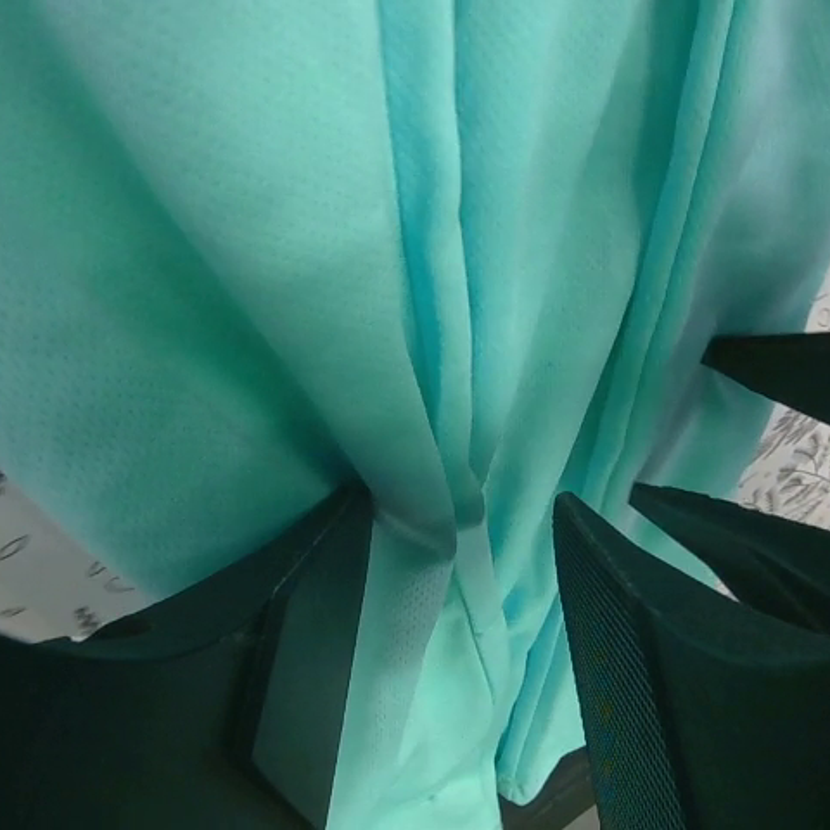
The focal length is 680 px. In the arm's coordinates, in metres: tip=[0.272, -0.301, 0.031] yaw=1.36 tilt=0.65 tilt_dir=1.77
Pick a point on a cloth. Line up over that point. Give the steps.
Cloth: at (258, 251)
Spot straight below the gripper: (455, 503)
Offset right in the picture ≈ -0.034 m
Offset up in the picture ≈ 0.066 m
Picture right, in the arm's axes = (cos(yaw), sin(yaw)) = (cos(1.36), sin(1.36)) = (0.209, 0.978)
Picture up, in the arm's axes = (-sin(yaw), cos(yaw)) = (-0.978, 0.209)
Move = offset right × picture right + offset up × picture up = -0.034 × (0.209, 0.978) + 0.066 × (-0.978, 0.209) = (-0.072, -0.019) m
Target = tip + move = (0.272, -0.301) + (-0.072, -0.019) = (0.200, -0.320) m
Distance to move = √((-0.072)² + (-0.019)²) = 0.074 m
Lined up before moving (within 0.02 m)? 0.074 ≥ 0.02, so no
